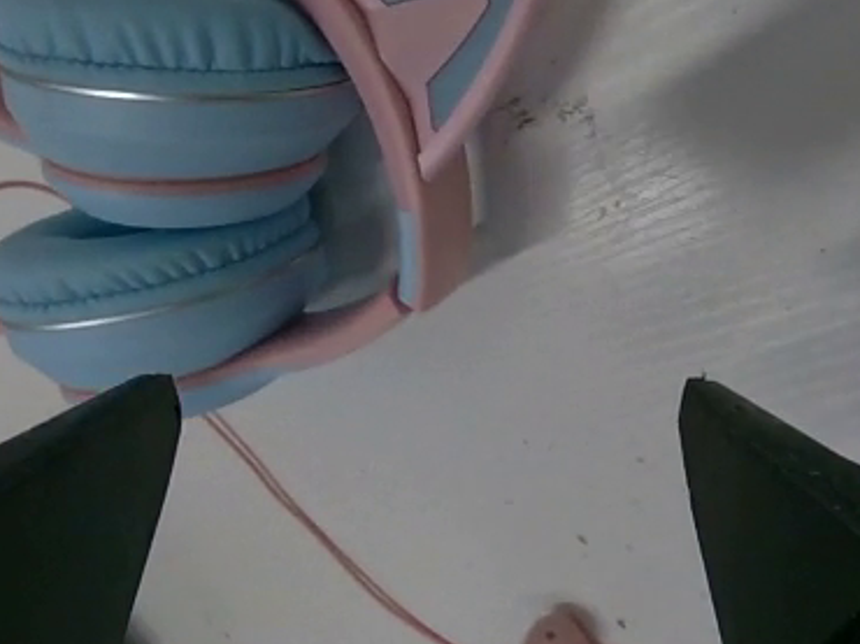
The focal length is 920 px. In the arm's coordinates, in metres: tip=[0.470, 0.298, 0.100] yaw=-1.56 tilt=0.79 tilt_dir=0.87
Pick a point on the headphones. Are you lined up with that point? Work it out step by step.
Headphones: at (184, 96)
Where the gripper would land if lowered vertically: (651, 265)
Gap right in the picture ≈ -0.072 m
Gap up in the picture ≈ 0.041 m
Picture right, in the arm's axes = (cos(yaw), sin(yaw)) = (cos(-1.56), sin(-1.56)) = (0.011, -1.000)
Picture up, in the arm's axes = (-sin(yaw), cos(yaw)) = (1.000, 0.011)
Move = gap right * picture right + gap up * picture up = -0.072 * (0.011, -1.000) + 0.041 * (1.000, 0.011) = (0.040, 0.072) m
Goal = tip + move = (0.470, 0.298) + (0.040, 0.072) = (0.510, 0.370) m
Length of the move = sqrt(0.040^2 + 0.072^2) = 0.082 m
Lined up (within 0.02 m)? 0.082 >= 0.02, so no
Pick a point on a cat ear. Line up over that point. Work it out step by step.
Cat ear: at (447, 3)
Where the gripper would land if lowered vertically: (651, 265)
Gap right in the picture ≈ -0.032 m
Gap up in the picture ≈ 0.058 m
Picture right, in the arm's axes = (cos(yaw), sin(yaw)) = (cos(-1.56), sin(-1.56)) = (0.011, -1.000)
Picture up, in the arm's axes = (-sin(yaw), cos(yaw)) = (1.000, 0.011)
Move = gap right * picture right + gap up * picture up = -0.032 * (0.011, -1.000) + 0.058 * (1.000, 0.011) = (0.058, 0.033) m
Goal = tip + move = (0.470, 0.298) + (0.058, 0.033) = (0.528, 0.331) m
Length of the move = sqrt(0.058^2 + 0.033^2) = 0.067 m
Already lined up (within 0.02 m)? 0.067 >= 0.02, so no
